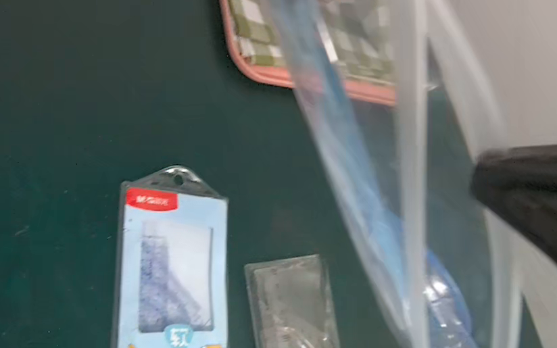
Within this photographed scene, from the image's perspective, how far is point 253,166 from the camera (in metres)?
0.408

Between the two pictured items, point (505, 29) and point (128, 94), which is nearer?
point (128, 94)

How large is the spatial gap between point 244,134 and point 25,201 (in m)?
0.186

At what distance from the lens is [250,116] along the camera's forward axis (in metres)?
0.423

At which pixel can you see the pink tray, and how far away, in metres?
[272, 79], 0.442 metres

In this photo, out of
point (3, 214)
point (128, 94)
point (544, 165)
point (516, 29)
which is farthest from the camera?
point (516, 29)

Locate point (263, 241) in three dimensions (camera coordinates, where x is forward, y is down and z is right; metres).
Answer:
(0.390, 0.054, -0.012)

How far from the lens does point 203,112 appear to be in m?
0.391

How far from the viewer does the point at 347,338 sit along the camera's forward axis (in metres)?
0.416

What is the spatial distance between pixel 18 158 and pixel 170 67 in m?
0.140

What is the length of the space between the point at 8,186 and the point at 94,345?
0.346ft

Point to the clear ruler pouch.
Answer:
[409, 199]

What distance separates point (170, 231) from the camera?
0.334 meters

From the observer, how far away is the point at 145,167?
1.122ft

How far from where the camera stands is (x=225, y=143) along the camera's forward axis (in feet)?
1.296

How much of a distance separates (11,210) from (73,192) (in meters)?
0.038

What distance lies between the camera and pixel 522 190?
157 mm

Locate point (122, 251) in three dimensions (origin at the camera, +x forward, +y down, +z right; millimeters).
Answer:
(311, 49, -106)
